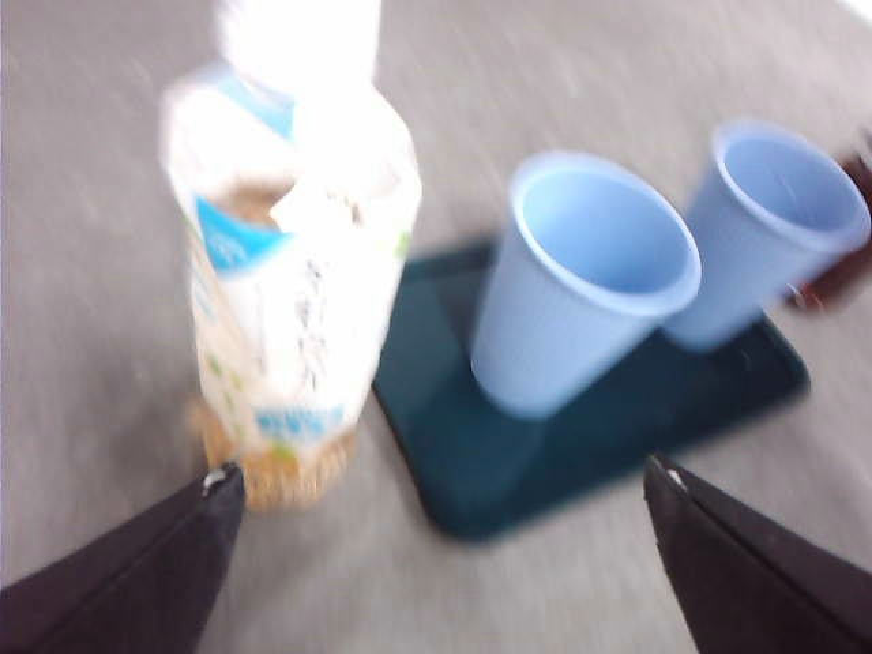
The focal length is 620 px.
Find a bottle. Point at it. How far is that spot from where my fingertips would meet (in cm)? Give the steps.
Where the fingertips would meet: at (451, 476), depth ≈ 12.3 cm
Bottle: at (274, 265), depth ≈ 15.0 cm
Ahead = object depth - fingertip depth = 15.0 - 12.3 = 2.7 cm
Right of the fingertips ≈ -4.3 cm
Down from the fingertips ≈ -4.5 cm
Straight-line distance = sqrt(ahead^2 + right^2 + down^2) = sqrt(2.7^2 + (-4.3)^2 + (-4.5)^2) = 6.8 cm
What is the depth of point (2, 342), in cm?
28.7
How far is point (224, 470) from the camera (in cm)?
11.6
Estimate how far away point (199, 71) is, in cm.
43.5
